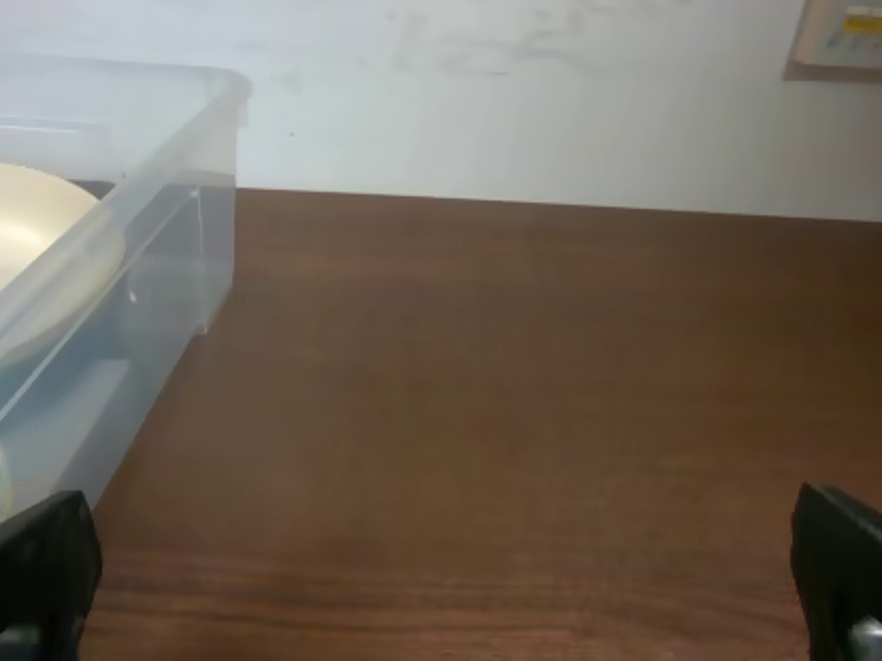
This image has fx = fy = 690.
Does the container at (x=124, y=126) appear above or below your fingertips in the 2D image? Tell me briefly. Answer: The container at (x=124, y=126) appears above the fingertips in the 2D image.
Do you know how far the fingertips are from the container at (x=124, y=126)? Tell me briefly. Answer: About 409 millimeters straight-line.
